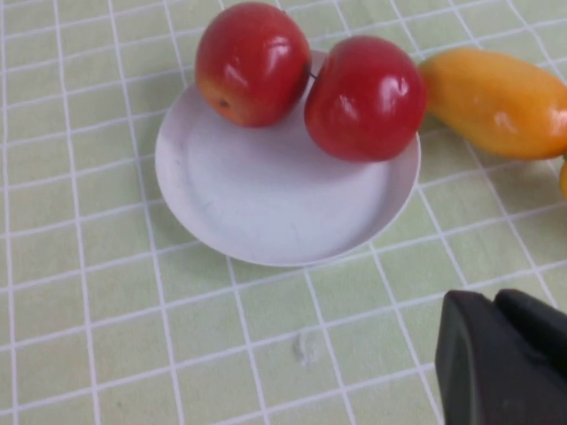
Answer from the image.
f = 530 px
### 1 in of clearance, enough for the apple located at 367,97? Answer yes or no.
no

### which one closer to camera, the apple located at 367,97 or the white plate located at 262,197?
the apple

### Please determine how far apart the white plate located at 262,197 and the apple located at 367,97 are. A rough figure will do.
10 cm

